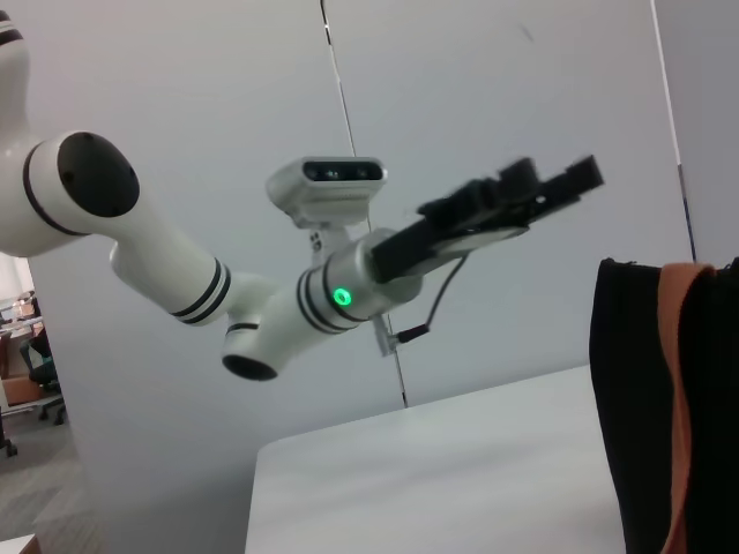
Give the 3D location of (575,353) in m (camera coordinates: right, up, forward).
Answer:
(0.253, -0.096, 0.896)

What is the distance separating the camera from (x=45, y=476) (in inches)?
119.68

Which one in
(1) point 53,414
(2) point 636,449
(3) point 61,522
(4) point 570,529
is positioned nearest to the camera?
(2) point 636,449

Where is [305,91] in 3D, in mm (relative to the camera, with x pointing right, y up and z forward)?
(-84, 219, 819)

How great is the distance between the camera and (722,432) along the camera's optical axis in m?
0.29

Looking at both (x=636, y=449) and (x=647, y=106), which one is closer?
(x=636, y=449)

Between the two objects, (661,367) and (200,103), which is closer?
(661,367)

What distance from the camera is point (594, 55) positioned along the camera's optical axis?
33.81 inches

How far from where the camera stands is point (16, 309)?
408.3cm

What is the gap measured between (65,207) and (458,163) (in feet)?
1.68

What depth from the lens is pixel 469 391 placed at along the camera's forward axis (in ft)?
2.90

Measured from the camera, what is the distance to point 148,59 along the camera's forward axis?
2.603 ft

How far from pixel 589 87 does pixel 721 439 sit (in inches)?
25.92

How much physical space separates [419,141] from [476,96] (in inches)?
3.44

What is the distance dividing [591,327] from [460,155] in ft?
1.70

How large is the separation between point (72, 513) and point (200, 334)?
206.2 cm

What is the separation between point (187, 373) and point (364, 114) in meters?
0.37

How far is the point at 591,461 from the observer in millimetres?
595

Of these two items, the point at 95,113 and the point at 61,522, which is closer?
the point at 95,113

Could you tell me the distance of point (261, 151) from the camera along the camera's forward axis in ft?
2.69

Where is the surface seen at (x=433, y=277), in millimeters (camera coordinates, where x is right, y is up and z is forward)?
(70, 2, 861)

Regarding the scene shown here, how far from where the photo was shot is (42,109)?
78.3 cm

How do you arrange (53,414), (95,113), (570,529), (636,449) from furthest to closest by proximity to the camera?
(53,414)
(95,113)
(570,529)
(636,449)
